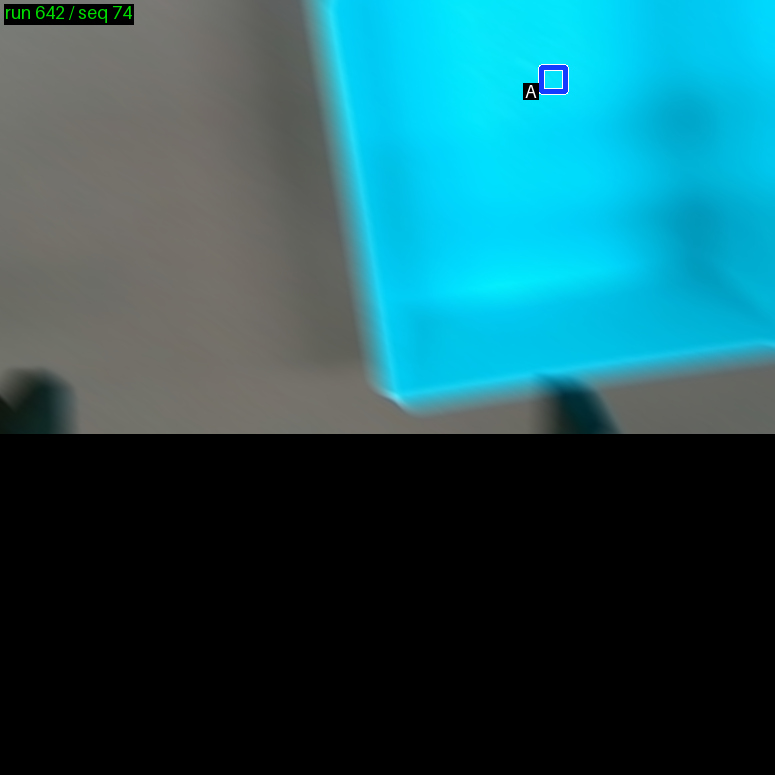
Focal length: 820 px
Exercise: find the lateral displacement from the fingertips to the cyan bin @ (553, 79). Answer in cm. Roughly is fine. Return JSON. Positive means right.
{"right_cm": 13}

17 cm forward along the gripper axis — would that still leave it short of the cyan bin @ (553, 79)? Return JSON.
{"result": true}

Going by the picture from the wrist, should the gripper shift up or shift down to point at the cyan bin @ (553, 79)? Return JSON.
{"result": "up"}

